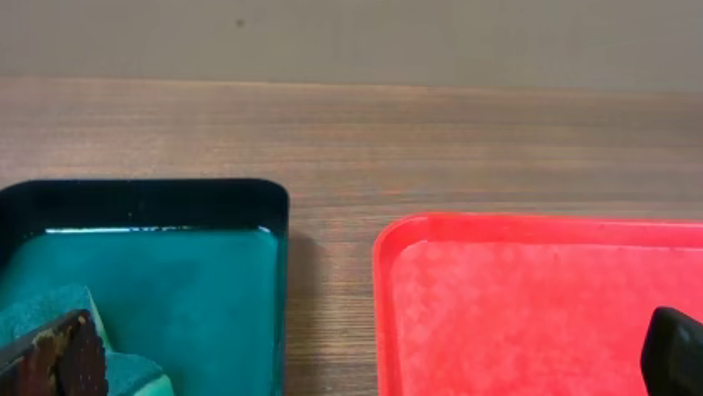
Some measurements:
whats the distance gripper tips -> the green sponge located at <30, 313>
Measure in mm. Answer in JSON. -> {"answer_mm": 245}
